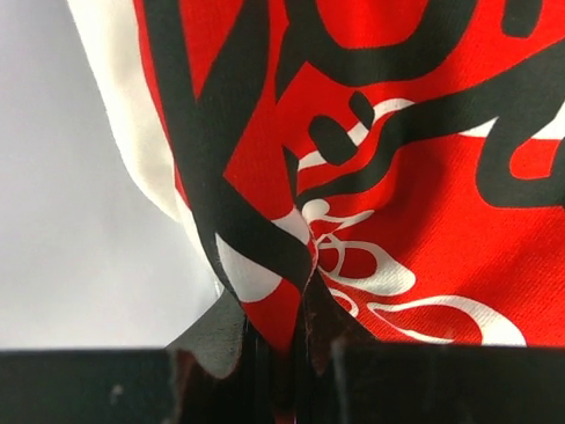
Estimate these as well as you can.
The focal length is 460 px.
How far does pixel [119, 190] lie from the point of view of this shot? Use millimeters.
around 168mm

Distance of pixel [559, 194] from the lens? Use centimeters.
around 9cm

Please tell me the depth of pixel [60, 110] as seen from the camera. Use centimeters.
around 14cm

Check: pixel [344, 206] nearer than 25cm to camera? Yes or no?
yes

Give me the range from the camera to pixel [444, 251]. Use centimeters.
around 11cm

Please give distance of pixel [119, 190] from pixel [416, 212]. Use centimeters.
around 11cm

